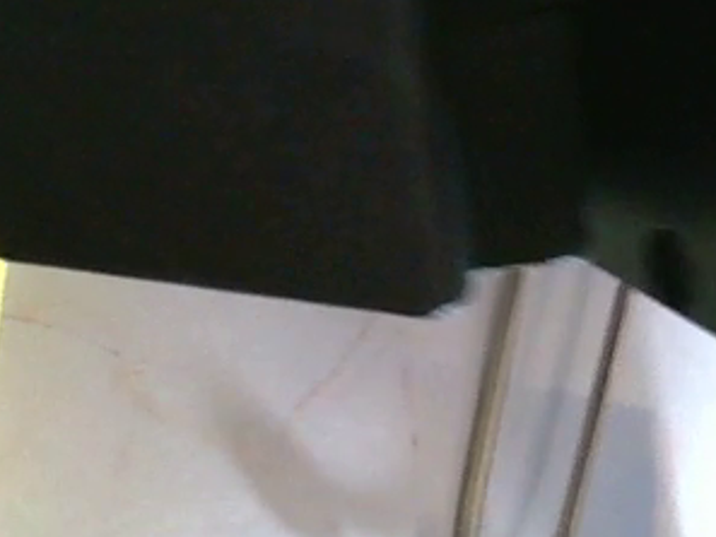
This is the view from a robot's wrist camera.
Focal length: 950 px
The distance between the lens and the spot at pixel column 574, row 355 is 0.274 m.
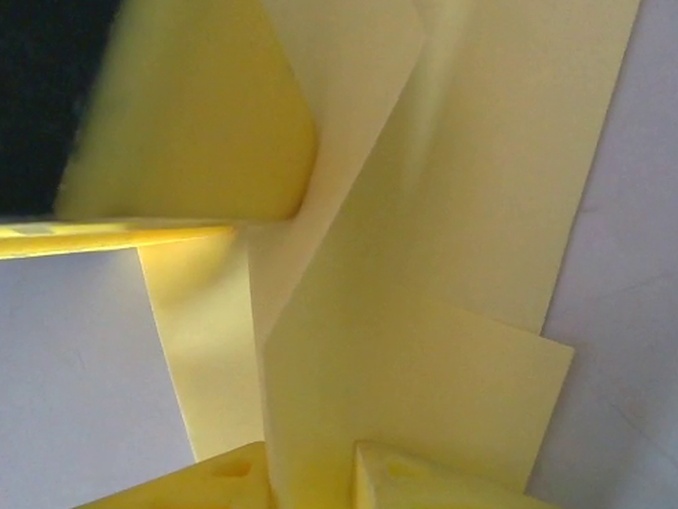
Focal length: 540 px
The distance between the lens and the spot at pixel column 18, row 353 is 0.137 m.
